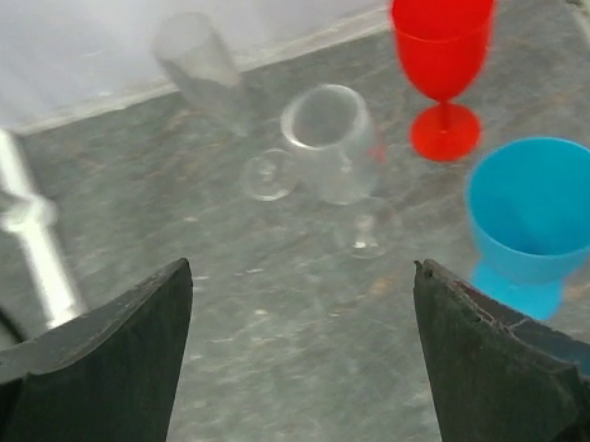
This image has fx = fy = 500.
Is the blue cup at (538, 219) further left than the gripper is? No
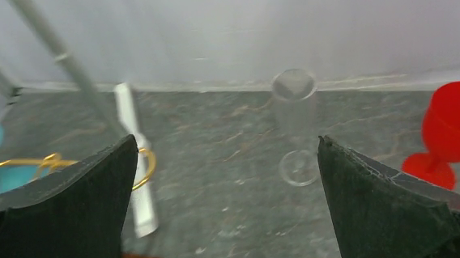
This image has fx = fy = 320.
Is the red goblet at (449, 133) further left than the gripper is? No
